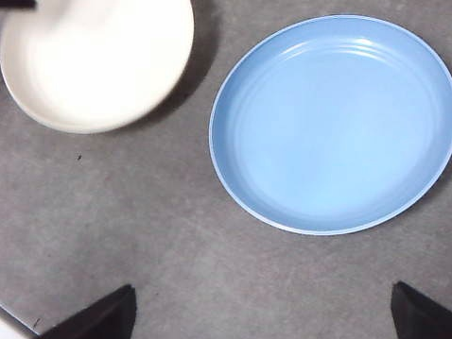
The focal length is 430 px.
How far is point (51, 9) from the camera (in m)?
0.470
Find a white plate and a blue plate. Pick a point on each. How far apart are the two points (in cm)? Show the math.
White plate: pixel (91, 61), depth ≈ 45.4 cm
Blue plate: pixel (335, 120), depth ≈ 36.6 cm
Offset across the image ≈ 25.6 cm
Depth offset = 45.4 - 36.6 = 8.8 cm
Total distance = √(offset across the image² + depth offset²) = √(25.6² + 8.8²) = 27.1 cm
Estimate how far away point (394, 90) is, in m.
0.361
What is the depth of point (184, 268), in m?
0.356
